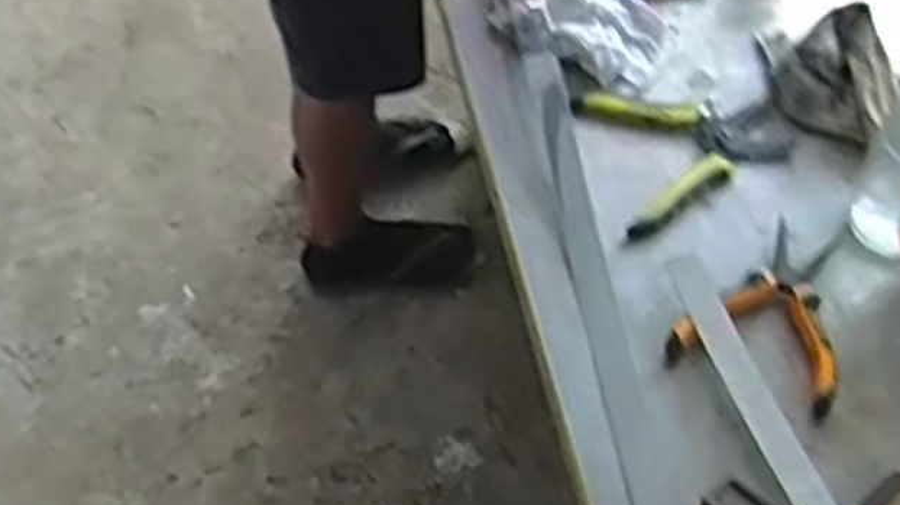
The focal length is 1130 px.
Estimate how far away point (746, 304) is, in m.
0.764
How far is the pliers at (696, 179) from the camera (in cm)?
84.2
